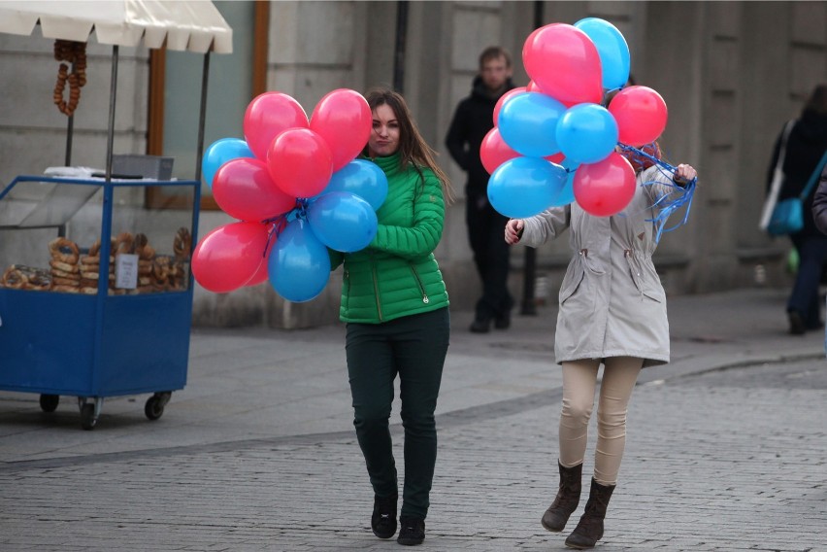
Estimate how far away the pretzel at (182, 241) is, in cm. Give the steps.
Endpoints: (184, 227), (180, 258)
True size ≈ 18.5 cm
Size in pixels = √((184 - 180)² + (258 - 227)²) = 31 px
Focal length ≈ 3220 px
Distance = focal length × true size / size in pixels = 3220 × 18.5 / 31 = 1921.6 cm
